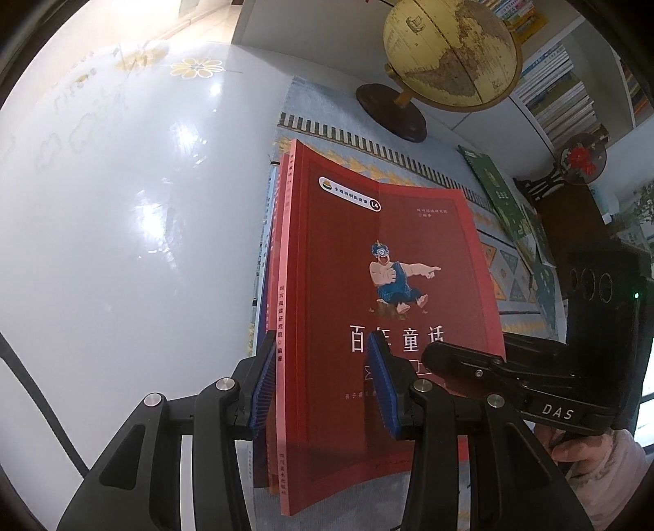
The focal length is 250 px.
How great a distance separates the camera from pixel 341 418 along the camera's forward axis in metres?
0.107

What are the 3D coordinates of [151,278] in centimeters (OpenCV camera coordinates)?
(-11.9, 0.4, 14.4)

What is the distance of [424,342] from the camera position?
0.478ft

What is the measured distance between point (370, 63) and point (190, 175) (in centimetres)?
38.5

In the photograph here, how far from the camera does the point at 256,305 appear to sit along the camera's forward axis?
6.64 inches

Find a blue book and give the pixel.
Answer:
(264, 260)

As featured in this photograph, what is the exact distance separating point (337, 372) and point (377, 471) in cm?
6.4

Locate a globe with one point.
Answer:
[450,52]

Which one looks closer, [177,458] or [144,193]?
[177,458]

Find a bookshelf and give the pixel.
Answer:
[565, 102]

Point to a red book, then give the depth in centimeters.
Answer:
(387,252), 16.8 centimeters

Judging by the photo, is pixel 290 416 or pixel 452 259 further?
pixel 452 259

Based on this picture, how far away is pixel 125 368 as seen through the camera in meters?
0.117

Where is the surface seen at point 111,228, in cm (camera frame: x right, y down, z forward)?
(-16.2, -3.3, 13.9)

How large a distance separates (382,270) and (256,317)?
0.296 ft

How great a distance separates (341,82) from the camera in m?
0.331

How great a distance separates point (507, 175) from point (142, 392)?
2.880ft

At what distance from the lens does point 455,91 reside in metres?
0.221

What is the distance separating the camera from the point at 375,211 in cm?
17.9

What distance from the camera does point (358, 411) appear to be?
0.372ft

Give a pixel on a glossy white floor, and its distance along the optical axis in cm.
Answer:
[122, 204], 14.7 cm

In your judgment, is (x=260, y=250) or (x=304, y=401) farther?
(x=260, y=250)
